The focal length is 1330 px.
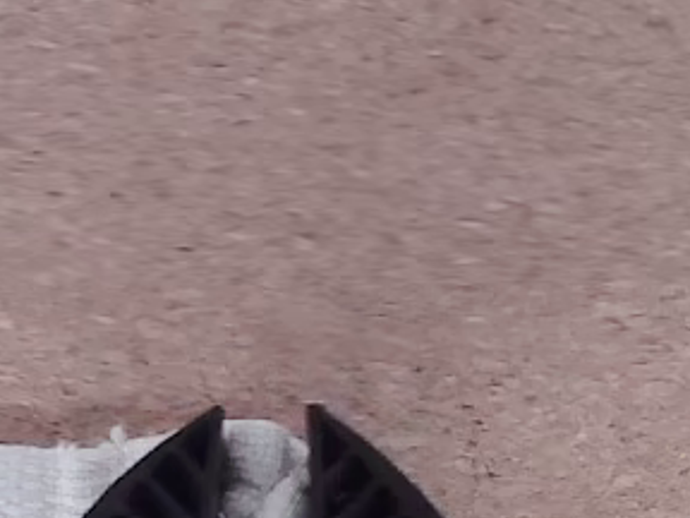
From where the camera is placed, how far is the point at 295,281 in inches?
5.05

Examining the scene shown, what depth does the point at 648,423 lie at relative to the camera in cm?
12.9

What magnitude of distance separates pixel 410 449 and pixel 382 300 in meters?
0.015

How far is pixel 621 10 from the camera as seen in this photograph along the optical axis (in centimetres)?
13.2

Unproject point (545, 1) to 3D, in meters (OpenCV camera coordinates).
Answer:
(0.021, -0.026, 0.131)

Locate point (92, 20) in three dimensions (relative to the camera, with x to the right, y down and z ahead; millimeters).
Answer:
(-25, -24, 129)

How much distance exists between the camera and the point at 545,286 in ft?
0.425

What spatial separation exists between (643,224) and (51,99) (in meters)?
0.060

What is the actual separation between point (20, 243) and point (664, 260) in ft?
0.211

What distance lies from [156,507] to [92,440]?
1.0 cm

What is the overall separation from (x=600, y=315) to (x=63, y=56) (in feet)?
0.194

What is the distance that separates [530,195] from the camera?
13.0cm

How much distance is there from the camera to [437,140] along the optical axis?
13.0 centimetres

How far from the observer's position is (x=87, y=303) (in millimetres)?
127

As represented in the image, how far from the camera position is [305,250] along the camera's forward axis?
0.421 feet

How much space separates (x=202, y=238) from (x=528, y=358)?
34mm

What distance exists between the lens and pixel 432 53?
0.130 meters

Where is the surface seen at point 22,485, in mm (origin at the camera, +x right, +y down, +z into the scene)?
(-31, 22, 125)
